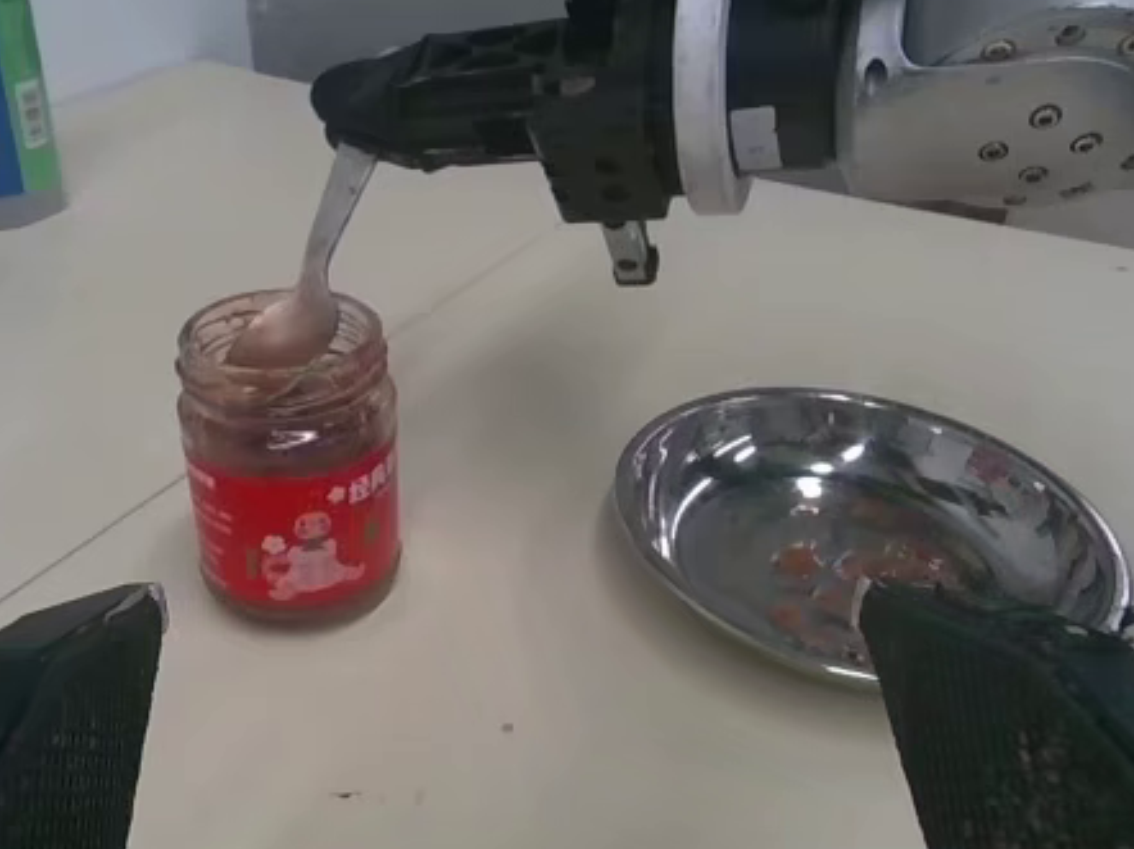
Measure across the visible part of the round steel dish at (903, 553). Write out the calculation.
True span ≈ 13.7 cm
Endpoints: (623, 460), (1119, 625)
Span in the image = √((1119 - 623)² + (625 - 460)²) = 523 px
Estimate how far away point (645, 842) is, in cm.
22.7
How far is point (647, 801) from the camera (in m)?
0.24
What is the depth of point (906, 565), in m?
0.30
